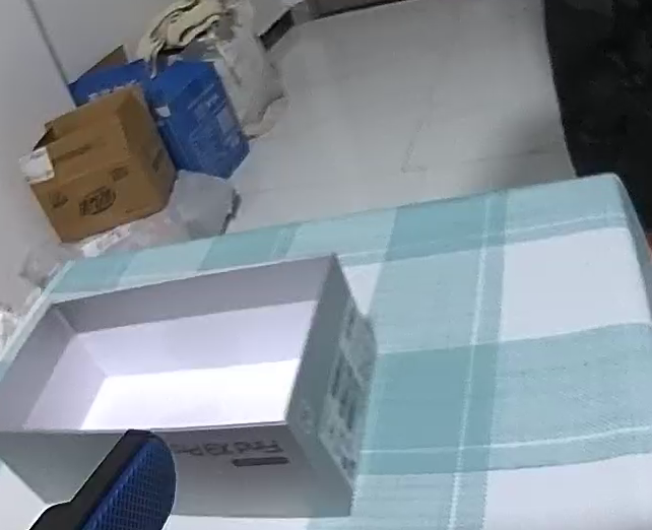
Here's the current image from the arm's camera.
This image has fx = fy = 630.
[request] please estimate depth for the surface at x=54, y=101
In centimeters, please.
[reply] The camera is 134.8 centimeters from the surface at x=54, y=101.
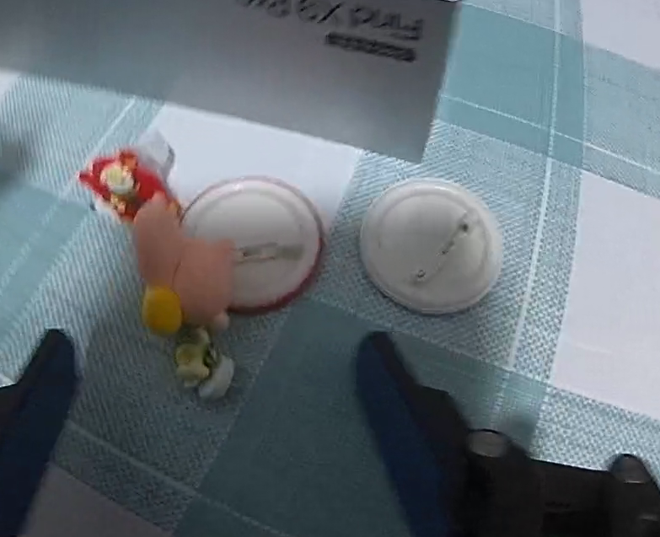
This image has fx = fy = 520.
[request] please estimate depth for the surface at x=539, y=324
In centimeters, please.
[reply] The camera is 13.9 centimeters from the surface at x=539, y=324.
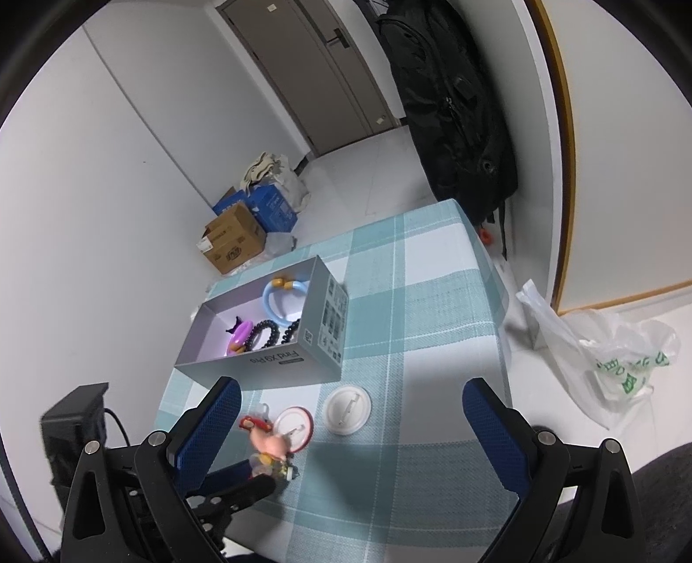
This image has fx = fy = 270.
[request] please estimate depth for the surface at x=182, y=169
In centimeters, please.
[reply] The camera is 116.1 centimeters from the surface at x=182, y=169.
